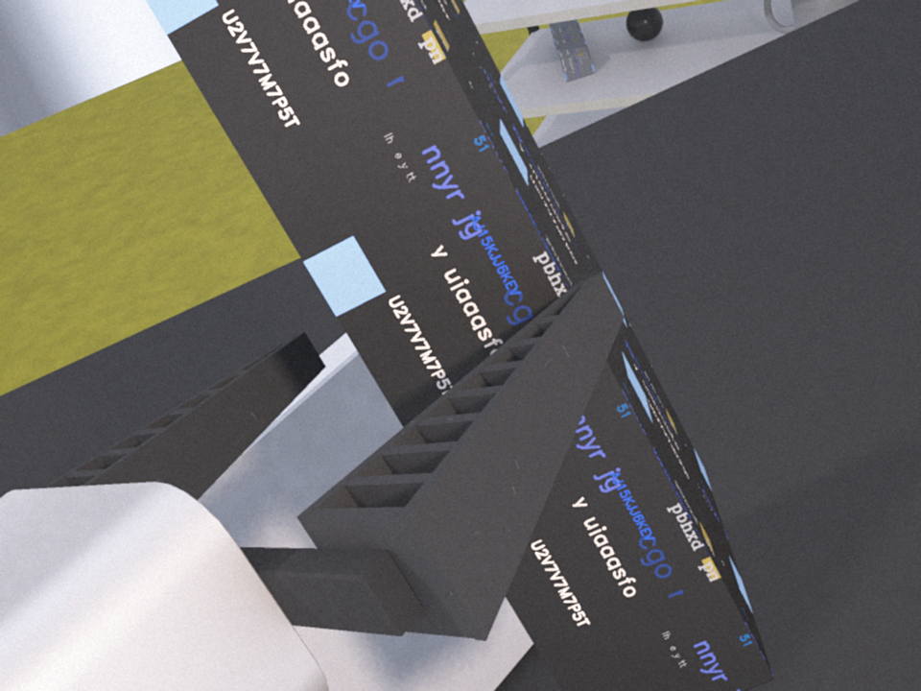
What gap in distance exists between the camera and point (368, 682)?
44.0cm

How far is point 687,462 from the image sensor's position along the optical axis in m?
0.285

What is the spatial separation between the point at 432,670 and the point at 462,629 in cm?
31.4

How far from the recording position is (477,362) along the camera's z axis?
0.724 ft

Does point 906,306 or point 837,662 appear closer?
point 837,662

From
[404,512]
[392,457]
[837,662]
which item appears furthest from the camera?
[837,662]

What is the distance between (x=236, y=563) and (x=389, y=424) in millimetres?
253

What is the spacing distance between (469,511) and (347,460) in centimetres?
25.2

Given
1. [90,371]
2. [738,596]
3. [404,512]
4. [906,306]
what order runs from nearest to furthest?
1. [404,512]
2. [738,596]
3. [906,306]
4. [90,371]

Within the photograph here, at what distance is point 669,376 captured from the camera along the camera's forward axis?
2.094 ft

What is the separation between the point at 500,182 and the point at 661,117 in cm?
71.7

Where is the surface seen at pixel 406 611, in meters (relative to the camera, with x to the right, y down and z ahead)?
(-0.007, 0.035, 0.162)

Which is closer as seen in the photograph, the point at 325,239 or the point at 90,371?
the point at 325,239

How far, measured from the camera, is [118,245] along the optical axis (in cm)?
340.6

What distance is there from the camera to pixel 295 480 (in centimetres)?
39.8

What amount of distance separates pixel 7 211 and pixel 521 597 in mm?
3987

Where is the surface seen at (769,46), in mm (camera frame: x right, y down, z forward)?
(237, -228, 943)

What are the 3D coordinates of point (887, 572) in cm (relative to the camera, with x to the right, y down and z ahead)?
(16.9, 9.0, 48.9)

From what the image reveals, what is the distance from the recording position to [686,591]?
23.6 centimetres

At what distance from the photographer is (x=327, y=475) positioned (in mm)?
408

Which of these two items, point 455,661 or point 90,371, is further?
point 90,371

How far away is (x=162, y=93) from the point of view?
14.646 feet
